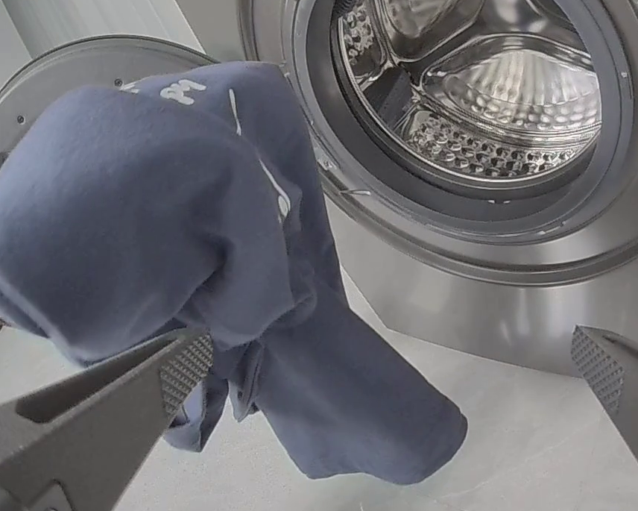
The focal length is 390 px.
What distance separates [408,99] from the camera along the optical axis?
0.63 metres

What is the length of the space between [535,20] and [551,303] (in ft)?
1.24

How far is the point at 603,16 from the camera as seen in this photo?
160 mm

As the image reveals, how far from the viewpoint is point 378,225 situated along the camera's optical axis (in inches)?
19.84

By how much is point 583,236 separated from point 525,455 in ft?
1.13

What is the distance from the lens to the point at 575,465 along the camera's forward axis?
43.1 centimetres

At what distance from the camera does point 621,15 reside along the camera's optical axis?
156 mm

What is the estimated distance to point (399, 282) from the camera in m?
0.58

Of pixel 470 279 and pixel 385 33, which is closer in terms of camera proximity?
pixel 470 279

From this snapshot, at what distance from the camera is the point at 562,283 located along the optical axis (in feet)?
1.18

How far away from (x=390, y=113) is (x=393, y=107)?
1.9 centimetres

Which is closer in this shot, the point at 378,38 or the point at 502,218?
the point at 502,218

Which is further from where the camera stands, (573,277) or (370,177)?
(370,177)

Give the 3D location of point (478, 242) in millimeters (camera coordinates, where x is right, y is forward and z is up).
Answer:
(173, 405, 8)

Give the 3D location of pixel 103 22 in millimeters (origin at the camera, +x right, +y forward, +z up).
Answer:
(-1128, 1590, 1068)

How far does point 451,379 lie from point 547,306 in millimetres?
269

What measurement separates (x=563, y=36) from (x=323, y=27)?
343mm

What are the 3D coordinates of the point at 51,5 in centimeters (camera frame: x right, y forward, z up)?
(-182.7, 193.1, 144.6)

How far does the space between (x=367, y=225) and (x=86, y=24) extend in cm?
218.1

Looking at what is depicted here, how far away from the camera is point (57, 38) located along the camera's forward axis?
7.222ft

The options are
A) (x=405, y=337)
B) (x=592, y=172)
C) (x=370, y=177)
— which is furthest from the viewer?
(x=405, y=337)

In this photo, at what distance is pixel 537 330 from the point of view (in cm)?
45.6

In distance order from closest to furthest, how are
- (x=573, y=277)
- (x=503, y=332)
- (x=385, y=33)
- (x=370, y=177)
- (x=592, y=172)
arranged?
(x=592, y=172) → (x=573, y=277) → (x=370, y=177) → (x=503, y=332) → (x=385, y=33)
